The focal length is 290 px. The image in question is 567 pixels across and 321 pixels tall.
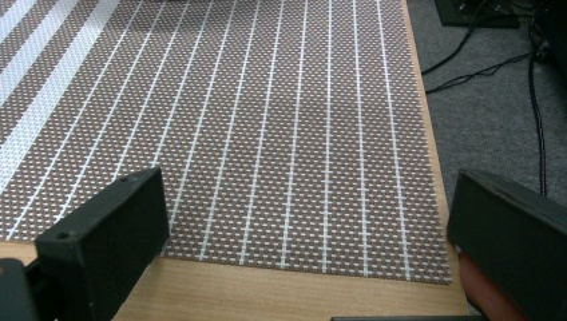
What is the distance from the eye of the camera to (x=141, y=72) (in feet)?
0.431

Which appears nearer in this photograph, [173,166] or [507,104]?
[173,166]

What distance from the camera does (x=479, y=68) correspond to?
3.429ft

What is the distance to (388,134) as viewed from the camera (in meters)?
0.114

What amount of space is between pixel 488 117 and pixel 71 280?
3.761 feet

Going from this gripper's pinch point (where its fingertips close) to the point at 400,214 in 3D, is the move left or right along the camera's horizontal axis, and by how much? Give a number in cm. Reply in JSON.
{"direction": "right", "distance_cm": 3.1}

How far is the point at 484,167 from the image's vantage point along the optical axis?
2.781 feet

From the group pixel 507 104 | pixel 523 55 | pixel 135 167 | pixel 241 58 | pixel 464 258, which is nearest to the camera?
pixel 464 258

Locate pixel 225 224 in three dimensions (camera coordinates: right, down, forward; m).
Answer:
(-0.019, 0.021, 0.097)

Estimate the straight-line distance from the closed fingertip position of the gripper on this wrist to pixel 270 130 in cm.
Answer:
2.3

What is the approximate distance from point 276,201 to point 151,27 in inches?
4.48

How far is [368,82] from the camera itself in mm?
128

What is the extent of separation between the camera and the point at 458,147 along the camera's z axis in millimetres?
882

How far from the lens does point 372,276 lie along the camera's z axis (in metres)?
0.088

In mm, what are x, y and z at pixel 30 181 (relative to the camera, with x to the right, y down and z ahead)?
(-92, 8, 105)

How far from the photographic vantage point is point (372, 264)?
9.0 cm

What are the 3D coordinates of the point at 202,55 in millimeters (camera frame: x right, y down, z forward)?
(-38, -49, 137)

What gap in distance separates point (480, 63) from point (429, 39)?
0.203 meters

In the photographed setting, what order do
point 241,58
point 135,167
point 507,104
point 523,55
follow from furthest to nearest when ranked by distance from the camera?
point 523,55, point 507,104, point 241,58, point 135,167

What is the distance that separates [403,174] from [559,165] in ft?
3.544

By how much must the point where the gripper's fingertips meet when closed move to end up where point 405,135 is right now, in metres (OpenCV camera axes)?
(0.039, -0.016, 0.001)

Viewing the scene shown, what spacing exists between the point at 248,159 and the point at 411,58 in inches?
3.57

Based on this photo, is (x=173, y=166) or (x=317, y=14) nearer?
(x=173, y=166)

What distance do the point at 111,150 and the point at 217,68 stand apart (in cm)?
5.6

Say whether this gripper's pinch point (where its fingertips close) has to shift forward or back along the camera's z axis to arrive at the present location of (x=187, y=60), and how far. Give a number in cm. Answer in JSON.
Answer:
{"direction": "forward", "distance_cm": 2.2}

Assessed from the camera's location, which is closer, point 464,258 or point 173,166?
point 464,258

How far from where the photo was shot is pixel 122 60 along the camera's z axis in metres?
0.135
